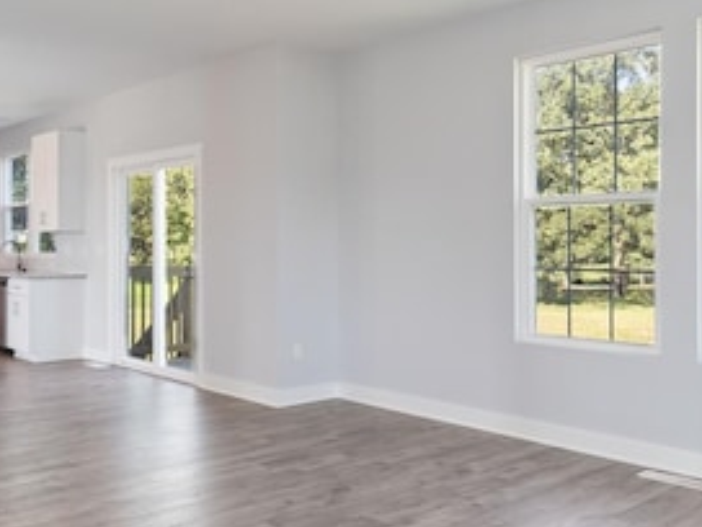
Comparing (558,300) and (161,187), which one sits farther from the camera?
(161,187)

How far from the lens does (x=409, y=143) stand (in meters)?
5.65

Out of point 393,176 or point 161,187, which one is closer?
point 393,176

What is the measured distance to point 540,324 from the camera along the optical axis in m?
5.07

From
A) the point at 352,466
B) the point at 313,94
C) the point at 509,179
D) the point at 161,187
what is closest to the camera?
the point at 352,466

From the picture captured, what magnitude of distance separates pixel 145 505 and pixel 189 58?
12.5 ft

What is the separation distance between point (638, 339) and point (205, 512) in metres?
2.61

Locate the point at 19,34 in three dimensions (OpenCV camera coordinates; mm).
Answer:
(-2362, -1628, 5307)

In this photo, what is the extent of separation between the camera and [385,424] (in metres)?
5.29

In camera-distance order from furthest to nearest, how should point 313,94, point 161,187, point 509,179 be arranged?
1. point 161,187
2. point 313,94
3. point 509,179

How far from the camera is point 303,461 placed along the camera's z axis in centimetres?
434

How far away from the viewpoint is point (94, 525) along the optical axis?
321 cm

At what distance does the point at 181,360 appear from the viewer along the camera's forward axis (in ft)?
23.0

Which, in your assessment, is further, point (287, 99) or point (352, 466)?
point (287, 99)

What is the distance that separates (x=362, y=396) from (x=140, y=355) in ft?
8.35

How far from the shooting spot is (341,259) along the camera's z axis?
6137mm

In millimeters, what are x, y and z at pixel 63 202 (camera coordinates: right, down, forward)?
(-3018, -636, 7887)

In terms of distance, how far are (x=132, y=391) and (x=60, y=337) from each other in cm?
211

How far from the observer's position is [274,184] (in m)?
5.78

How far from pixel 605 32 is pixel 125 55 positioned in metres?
3.45

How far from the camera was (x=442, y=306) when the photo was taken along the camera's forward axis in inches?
215

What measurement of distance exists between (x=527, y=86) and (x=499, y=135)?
339 mm

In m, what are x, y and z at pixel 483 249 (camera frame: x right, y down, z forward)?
(0.82, -0.09, 5.23)
